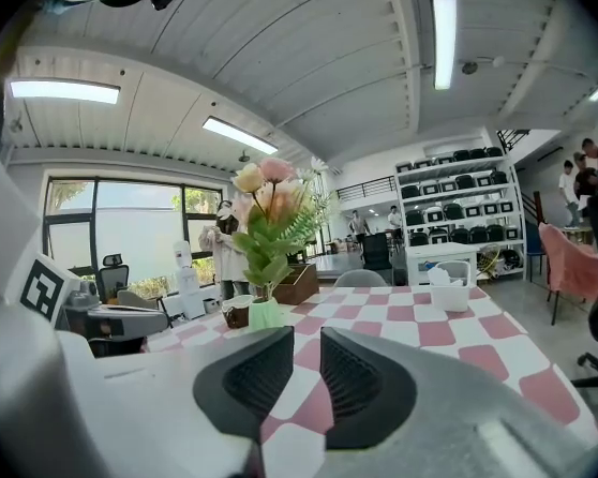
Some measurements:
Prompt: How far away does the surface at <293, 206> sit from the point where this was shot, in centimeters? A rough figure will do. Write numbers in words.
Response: Twenty-one centimetres

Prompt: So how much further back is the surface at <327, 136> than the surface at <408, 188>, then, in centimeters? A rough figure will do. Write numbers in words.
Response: Fifty-six centimetres

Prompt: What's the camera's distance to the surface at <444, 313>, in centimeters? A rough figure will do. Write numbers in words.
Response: Twenty-six centimetres

